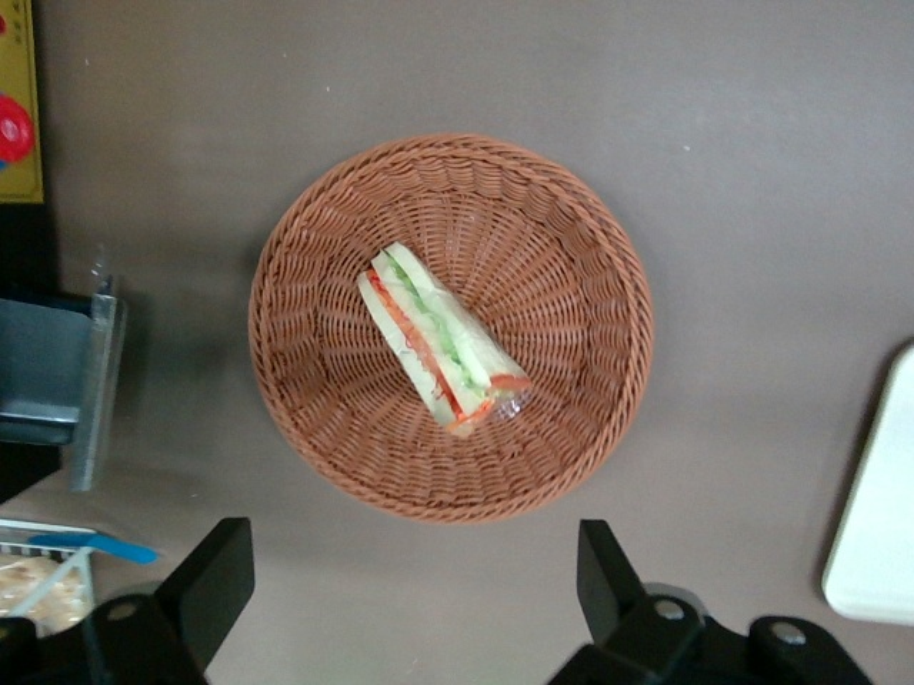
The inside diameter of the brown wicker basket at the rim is 274 mm.
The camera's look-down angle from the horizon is 73°.
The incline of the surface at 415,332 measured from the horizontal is 46°.
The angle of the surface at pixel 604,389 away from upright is 26°.
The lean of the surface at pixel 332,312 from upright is 89°.
